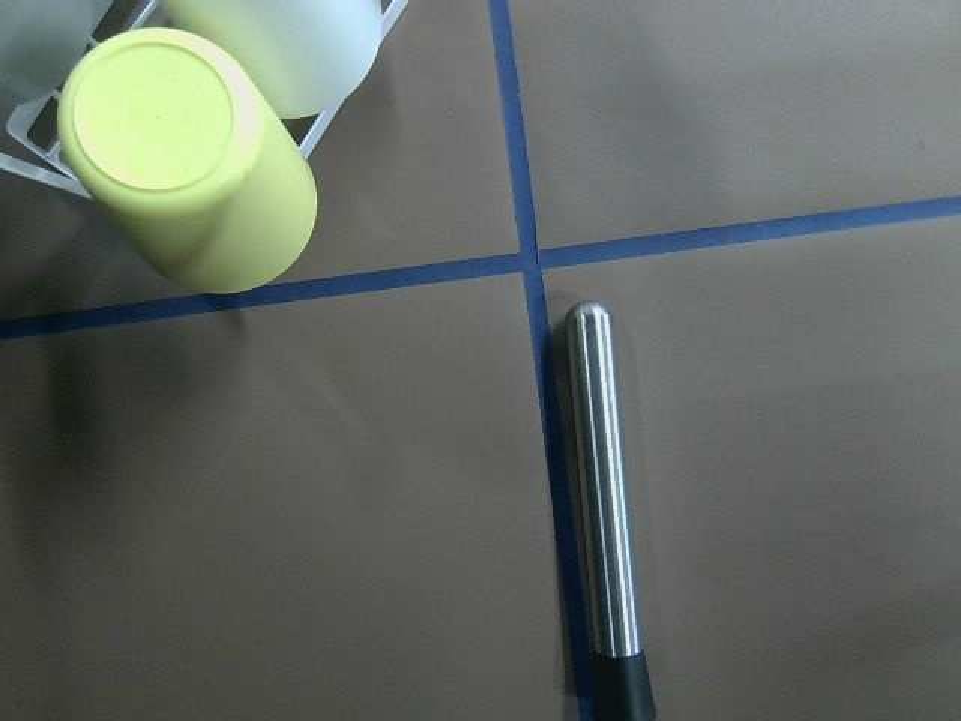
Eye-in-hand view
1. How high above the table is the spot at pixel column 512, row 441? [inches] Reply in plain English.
Relative to the table, the height of the spot at pixel column 512, row 441 is 0.0 in.
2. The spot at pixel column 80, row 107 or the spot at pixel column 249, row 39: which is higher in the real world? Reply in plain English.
The one that's higher is the spot at pixel column 80, row 107.
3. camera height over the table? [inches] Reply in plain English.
The camera is 14.0 in above the table.
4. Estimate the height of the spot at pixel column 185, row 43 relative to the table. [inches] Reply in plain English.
Measured up from the table, the spot at pixel column 185, row 43 is at 6.0 in.
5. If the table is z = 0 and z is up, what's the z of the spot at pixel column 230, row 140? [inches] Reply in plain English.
The spot at pixel column 230, row 140 is 6.0 in above the table.
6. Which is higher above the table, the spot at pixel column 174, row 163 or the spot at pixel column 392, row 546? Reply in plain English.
The one that's higher is the spot at pixel column 174, row 163.
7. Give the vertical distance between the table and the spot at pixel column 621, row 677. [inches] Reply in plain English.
Relative to the table, the height of the spot at pixel column 621, row 677 is 0.6 in.
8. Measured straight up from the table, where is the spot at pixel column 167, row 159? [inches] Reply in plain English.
Relative to the table, the height of the spot at pixel column 167, row 159 is 6.1 in.
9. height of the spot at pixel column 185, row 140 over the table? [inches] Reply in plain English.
The spot at pixel column 185, row 140 is 6.1 in above the table.
